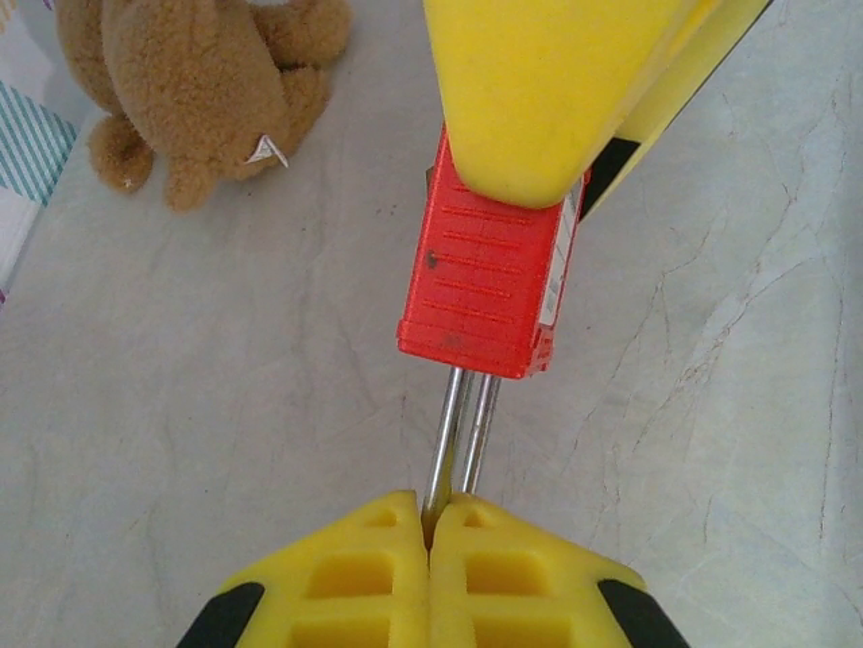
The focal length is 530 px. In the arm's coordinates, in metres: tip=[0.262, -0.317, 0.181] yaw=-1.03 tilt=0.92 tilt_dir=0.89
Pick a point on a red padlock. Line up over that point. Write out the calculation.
Red padlock: pixel (486, 277)
Where the gripper would land: (578, 533)
Gap right in the picture ≈ 0.021 m, after correcting for the viewing angle (in raw pixels, the point is left of the landing spot)
Gap up in the picture ≈ 0.033 m
Picture right, in the arm's axes = (cos(yaw), sin(yaw)) = (cos(-1.03), sin(-1.03)) = (0.515, -0.857)
Picture up, in the arm's axes = (-sin(yaw), cos(yaw)) = (0.857, 0.515)
Move = gap right × picture right + gap up × picture up = 0.021 × (0.515, -0.857) + 0.033 × (0.857, 0.515) = (0.039, -0.001) m
New position = tip + move = (0.262, -0.317) + (0.039, -0.001) = (0.301, -0.318) m
Distance to move = √(0.039² + (-0.001)²) = 0.039 m
Lined up to begin with (within 0.02 m)? 0.039 ≥ 0.02, so no
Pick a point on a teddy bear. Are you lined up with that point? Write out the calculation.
Teddy bear: pixel (202, 95)
Where the gripper would land: (578, 533)
Gap right in the picture ≈ -0.173 m
Gap up in the picture ≈ 0.240 m
Picture right, in the arm's axes = (cos(yaw), sin(yaw)) = (cos(-1.03), sin(-1.03)) = (0.515, -0.857)
Picture up, in the arm's axes = (-sin(yaw), cos(yaw)) = (0.857, 0.515)
Move = gap right × picture right + gap up × picture up = -0.173 × (0.515, -0.857) + 0.240 × (0.857, 0.515) = (0.117, 0.272) m
New position = tip + move = (0.262, -0.317) + (0.117, 0.272) = (0.379, -0.045) m
Distance to move = √(0.117² + 0.272²) = 0.296 m
Lined up (within 0.02 m)? 0.296 ≥ 0.02, so no
